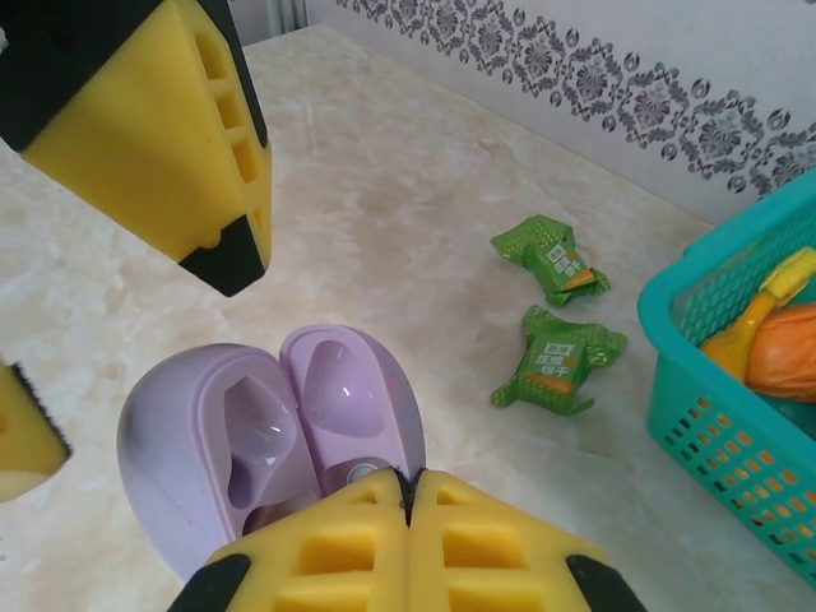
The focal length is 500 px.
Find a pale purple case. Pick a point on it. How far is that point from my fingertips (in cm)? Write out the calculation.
Where the fingertips would meet: pixel (411, 500), depth ~ 9.3 cm
Pale purple case: pixel (236, 439), depth ~ 8.1 cm
Forward = object depth - fingertip depth = 8.1 - 9.3 = -1.2 cm
Right of the fingertips ~ -2.8 cm
Down from the fingertips ~ -1.5 cm
Distance = sqrt(forward**2 + right**2 + down**2) = sqrt((-1.2)**2 + (-2.8)**2 + (-1.5)**2) = 3.4 cm
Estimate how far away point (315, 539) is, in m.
0.069
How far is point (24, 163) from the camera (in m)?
0.458
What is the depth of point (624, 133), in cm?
45.1
